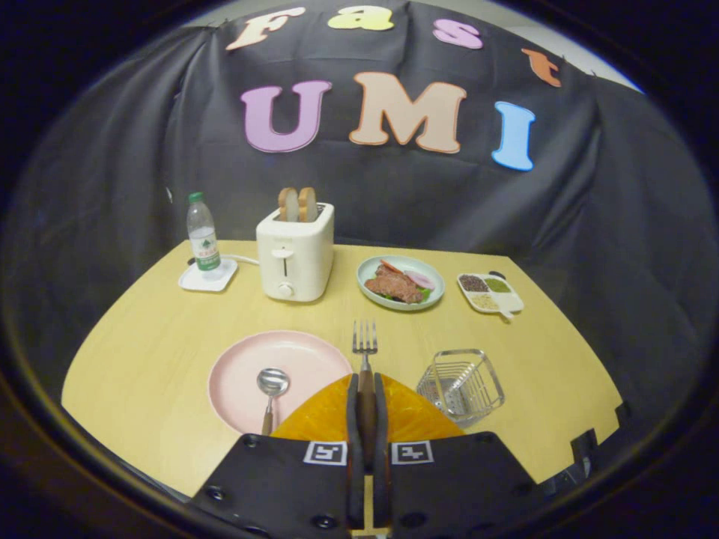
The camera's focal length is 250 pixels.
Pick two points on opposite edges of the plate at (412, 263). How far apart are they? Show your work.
Actual size ≈ 20.7 cm
Edge pixels: (357, 277), (444, 289)
Size in the image = sqrt((444 - 357)^2 + (289 - 277)^2) = 88 px
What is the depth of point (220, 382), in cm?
27.2
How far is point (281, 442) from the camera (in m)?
0.065
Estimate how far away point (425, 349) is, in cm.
40.4
